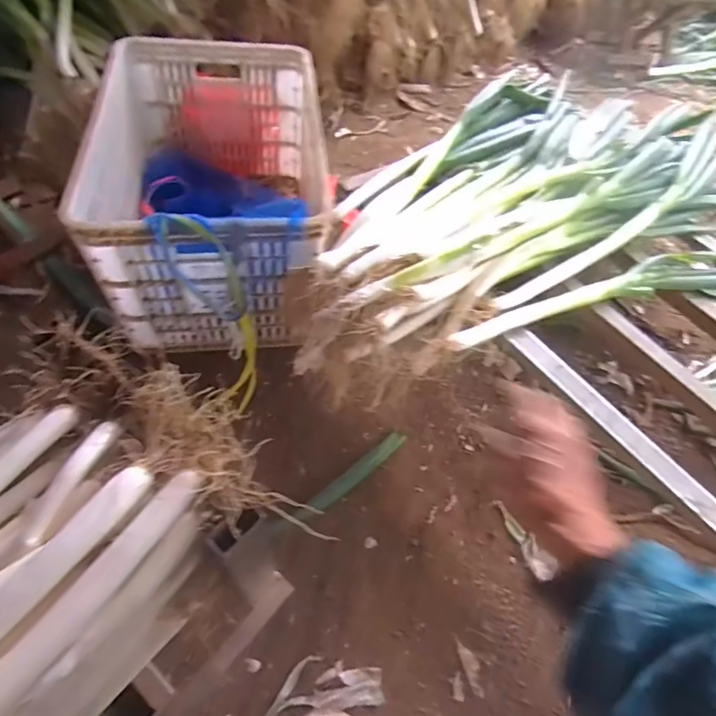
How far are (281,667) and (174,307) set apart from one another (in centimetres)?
54.9

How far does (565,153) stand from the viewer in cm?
80.7

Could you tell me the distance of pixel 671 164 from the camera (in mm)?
849

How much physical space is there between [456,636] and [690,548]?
1.426 feet

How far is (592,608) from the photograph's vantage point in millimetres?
272

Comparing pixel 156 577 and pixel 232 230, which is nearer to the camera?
pixel 156 577

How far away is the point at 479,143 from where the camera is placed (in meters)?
0.864

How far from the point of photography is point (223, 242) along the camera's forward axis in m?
0.637

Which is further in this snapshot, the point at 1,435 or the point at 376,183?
the point at 376,183

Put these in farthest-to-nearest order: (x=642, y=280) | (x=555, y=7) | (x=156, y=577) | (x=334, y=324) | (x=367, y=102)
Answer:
(x=555, y=7)
(x=367, y=102)
(x=642, y=280)
(x=334, y=324)
(x=156, y=577)

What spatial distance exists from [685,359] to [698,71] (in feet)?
4.213

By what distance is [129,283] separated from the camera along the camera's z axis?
695 millimetres

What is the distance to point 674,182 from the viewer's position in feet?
2.713

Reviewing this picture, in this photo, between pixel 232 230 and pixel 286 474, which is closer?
pixel 232 230

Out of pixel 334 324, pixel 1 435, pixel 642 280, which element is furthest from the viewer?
pixel 642 280

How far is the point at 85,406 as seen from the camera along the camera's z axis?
417 mm

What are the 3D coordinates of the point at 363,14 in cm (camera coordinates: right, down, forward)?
(1.6, -93.1, 127.1)

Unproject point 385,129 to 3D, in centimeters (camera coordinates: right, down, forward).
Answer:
(7.8, -64.9, 133.3)

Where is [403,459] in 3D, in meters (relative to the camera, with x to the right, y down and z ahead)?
(0.076, 0.169, 0.780)

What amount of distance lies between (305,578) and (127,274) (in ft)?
1.659

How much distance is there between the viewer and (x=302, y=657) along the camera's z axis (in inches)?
24.27

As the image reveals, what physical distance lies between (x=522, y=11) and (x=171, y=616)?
1934 millimetres

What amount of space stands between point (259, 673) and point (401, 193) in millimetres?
740
